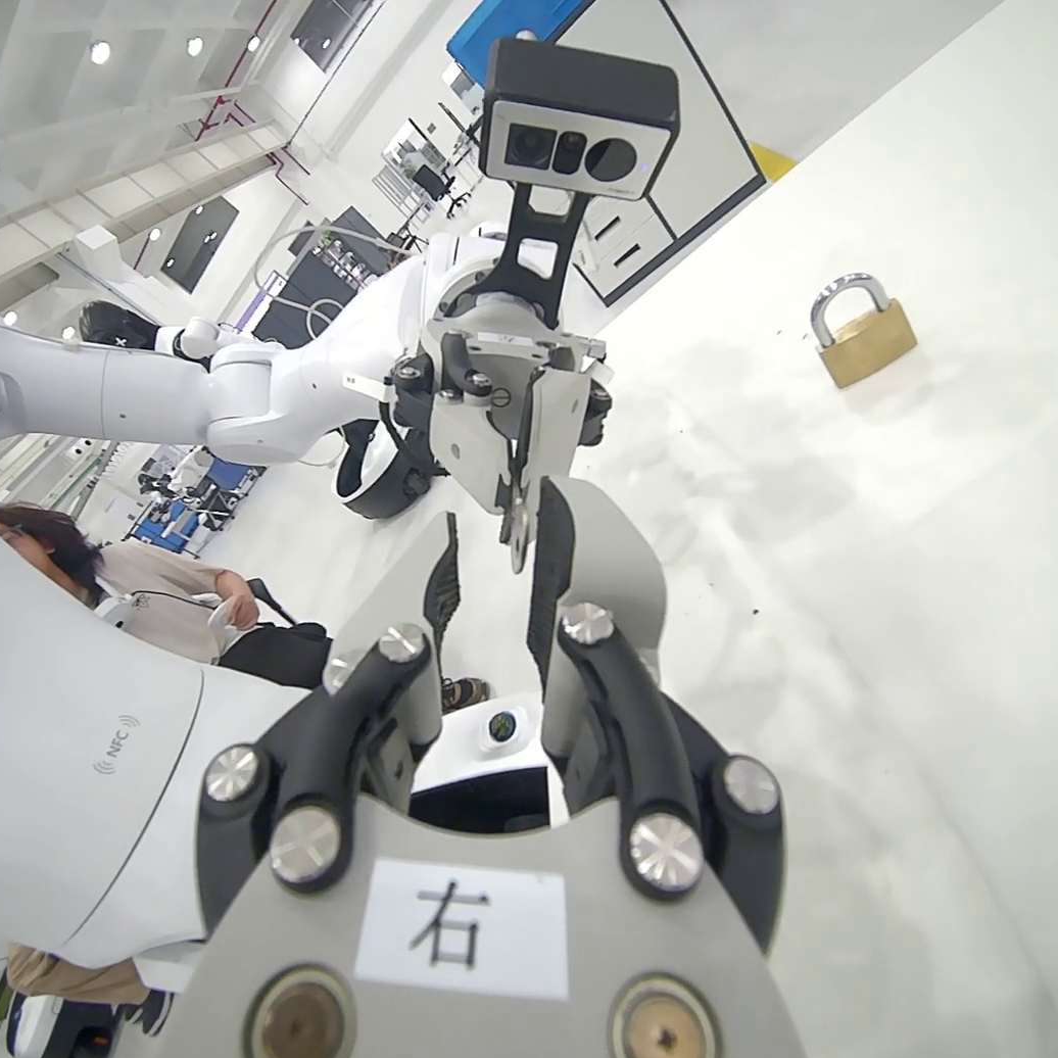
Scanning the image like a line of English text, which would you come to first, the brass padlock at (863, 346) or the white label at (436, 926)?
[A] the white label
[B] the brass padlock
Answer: A
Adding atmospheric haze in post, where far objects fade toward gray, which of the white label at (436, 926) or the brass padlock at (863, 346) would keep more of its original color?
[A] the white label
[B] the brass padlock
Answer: A
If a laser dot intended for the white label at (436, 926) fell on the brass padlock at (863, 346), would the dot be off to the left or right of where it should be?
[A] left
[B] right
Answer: B
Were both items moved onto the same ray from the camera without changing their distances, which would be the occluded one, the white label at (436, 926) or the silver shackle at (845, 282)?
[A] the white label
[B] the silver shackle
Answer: B
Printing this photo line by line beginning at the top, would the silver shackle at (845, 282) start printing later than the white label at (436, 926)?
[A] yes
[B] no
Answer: B
